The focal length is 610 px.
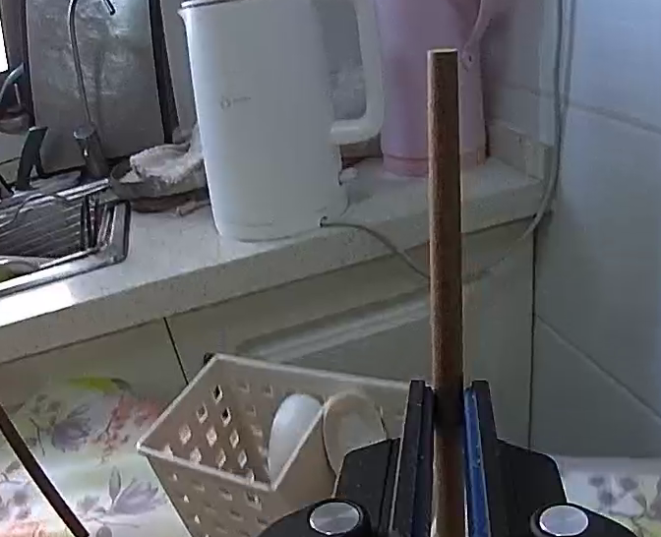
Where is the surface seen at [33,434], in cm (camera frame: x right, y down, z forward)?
(-29.9, 16.0, 53.5)

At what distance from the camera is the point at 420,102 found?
0.687 m

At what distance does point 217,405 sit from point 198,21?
1.234ft

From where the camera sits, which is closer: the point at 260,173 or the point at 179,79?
the point at 260,173

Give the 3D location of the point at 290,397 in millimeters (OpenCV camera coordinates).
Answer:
(-24, 72, 337)

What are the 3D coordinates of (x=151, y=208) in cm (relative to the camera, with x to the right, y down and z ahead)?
(-23.1, -7.5, 75.3)

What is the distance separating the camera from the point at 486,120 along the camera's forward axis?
761mm

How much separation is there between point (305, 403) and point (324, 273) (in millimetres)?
331

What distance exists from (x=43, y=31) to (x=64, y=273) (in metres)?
0.555

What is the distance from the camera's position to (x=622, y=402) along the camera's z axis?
0.632 m

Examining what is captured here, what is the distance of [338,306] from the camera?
2.246ft

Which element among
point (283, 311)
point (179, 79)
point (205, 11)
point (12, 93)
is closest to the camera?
point (205, 11)

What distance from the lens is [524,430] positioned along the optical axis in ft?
2.880

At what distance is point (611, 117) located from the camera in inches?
21.02

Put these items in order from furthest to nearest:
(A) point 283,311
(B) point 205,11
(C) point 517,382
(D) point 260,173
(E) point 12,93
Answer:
(E) point 12,93 > (C) point 517,382 > (A) point 283,311 > (D) point 260,173 > (B) point 205,11

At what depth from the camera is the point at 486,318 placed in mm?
755

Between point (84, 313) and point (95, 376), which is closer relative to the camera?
point (84, 313)

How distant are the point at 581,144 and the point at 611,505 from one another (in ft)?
1.256

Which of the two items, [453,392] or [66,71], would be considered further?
[66,71]

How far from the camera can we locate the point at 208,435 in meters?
0.344

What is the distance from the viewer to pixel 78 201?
0.903 metres

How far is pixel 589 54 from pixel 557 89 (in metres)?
0.070

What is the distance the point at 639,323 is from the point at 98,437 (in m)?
0.551
